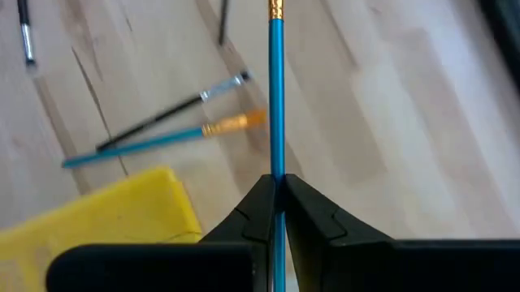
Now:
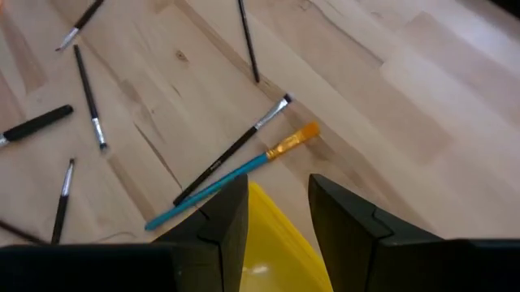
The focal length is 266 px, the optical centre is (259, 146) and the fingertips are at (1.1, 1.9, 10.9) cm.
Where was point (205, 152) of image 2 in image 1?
[142, 105]
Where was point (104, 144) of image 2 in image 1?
[32, 61]
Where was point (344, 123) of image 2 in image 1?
[291, 121]
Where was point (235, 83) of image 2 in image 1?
[196, 38]
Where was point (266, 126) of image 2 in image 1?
[213, 99]
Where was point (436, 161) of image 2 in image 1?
[361, 186]
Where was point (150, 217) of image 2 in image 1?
[71, 154]
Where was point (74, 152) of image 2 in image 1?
out of view
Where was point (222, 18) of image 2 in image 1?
out of view
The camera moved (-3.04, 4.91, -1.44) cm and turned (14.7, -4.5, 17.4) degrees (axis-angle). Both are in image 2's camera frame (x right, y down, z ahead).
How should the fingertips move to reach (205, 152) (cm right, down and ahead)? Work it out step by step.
Same point in image 1: (142, 105)
Lens distortion: small
With the camera's turn undone = (142, 105) rotated by (-14.7, 4.5, -17.4) degrees = (168, 206)
Shift in y = 206 − 152 = 54 px
Pixels from centre = 206 − 146 = 60 px
Depth = (focal length × move down − pixels from centre × move ahead) ÷ shift = (266 × 4.91 − 60 × (-1.44)) ÷ 54 = (1306.06 − (-86.4)) ÷ 54 = 1392.46 ÷ 54 = 25.8 cm
Right of the camera = (x − centre x) × depth ÷ focal length = (205 − 259) × 25.8 ÷ 266 = -5.2 cm
Down from the camera = (y − centre y) × depth ÷ focal length = (152 − 146) × 25.8 ÷ 266 = 0.6 cm
From the fingertips = (right, down, depth) − fingertips = (-5.2, 0.6, 25.8) − (1.1, 1.9, 10.9) = (-6.3, -1.3, 14.9) cm
Would the fingertips close on that exact spot? no
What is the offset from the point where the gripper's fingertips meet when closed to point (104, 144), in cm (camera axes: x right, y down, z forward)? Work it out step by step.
Same point in image 1: (32, 61)
Lens distortion: small
With the camera's turn undone = (32, 61) rotated by (-14.7, 4.5, -17.4) degrees = (65, 196)
Shift in y = 196 − 144 = 52 px
Pixels from centre = 196 − 146 = 50 px
Depth = (focal length × move down − pixels from centre × move ahead) ÷ shift = (266 × 4.91 − 50 × (-1.44)) ÷ 52 = (1306.06 − (-72)) ÷ 52 = 1378.06 ÷ 52 = 26.5 cm
Right of the camera ≈ -15.6 cm
Down from the camera ≈ -0.1 cm
From the fingertips = (right, down, depth) − fingertips = (-15.6, -0.1, 26.5) − (1.1, 1.9, 10.9) = (-16.7, -2.0, 15.6) cm
Would the fingertips close on that exact spot? no
